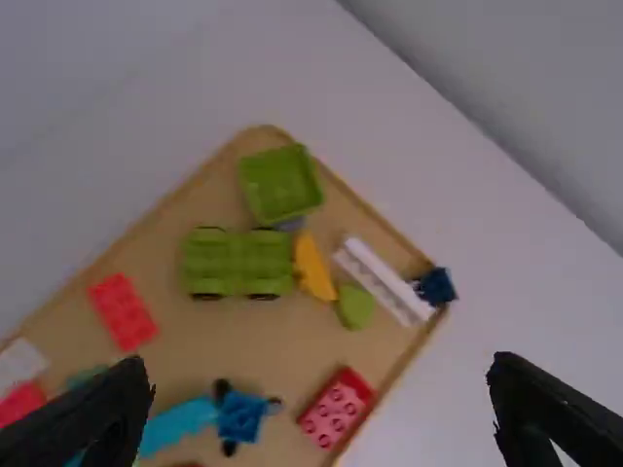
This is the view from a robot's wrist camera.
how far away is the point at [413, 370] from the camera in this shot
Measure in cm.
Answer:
It's about 35.3 cm away.
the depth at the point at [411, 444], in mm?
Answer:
Roughly 336 mm from the viewpoint.
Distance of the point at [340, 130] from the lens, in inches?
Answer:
I'd say 16.1 in.
